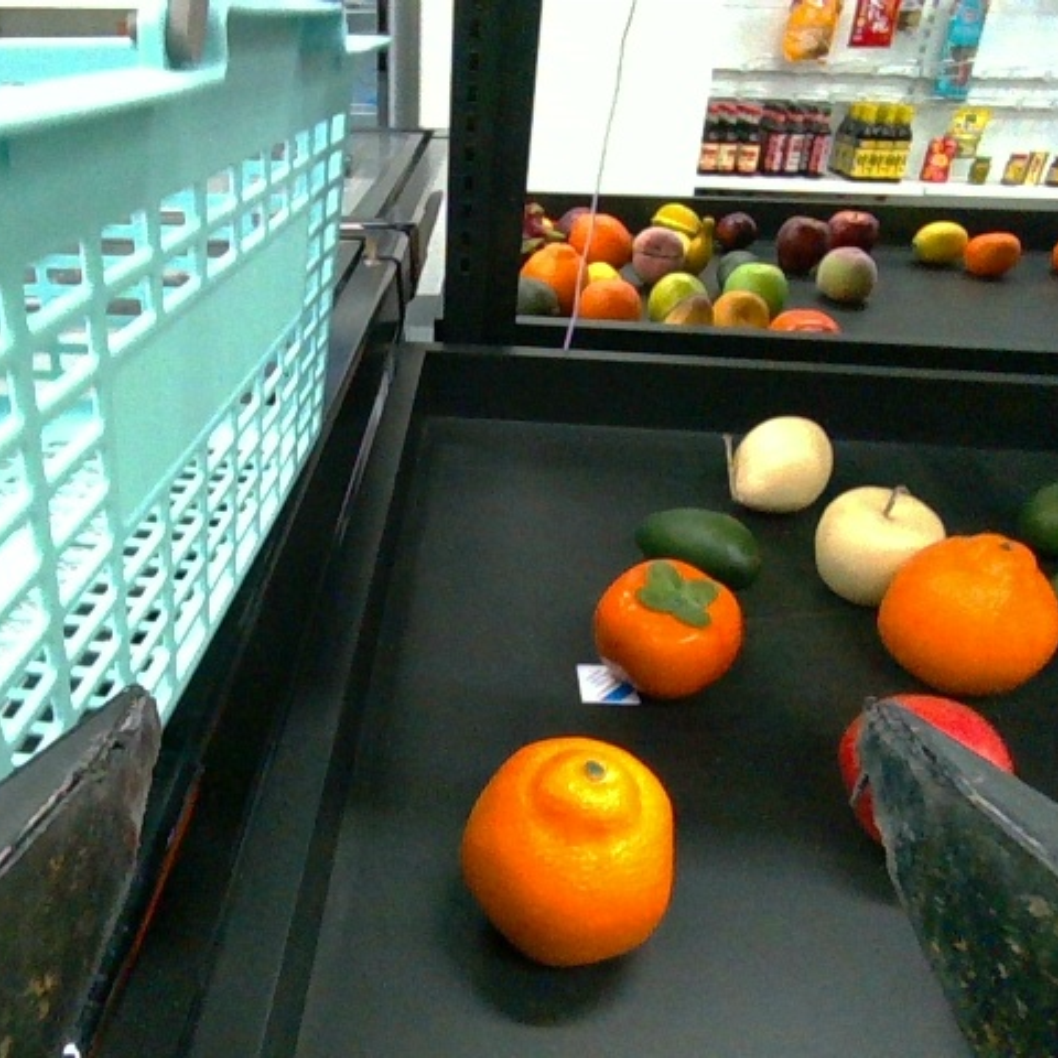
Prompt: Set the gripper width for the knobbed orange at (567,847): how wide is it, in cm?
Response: About 9.3 cm.

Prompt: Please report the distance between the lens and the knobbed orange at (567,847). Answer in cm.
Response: 36.7 cm, roughly.

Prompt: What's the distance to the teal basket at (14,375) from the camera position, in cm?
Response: Approximately 16.9 cm.

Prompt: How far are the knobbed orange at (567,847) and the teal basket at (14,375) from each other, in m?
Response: Around 0.290 m.

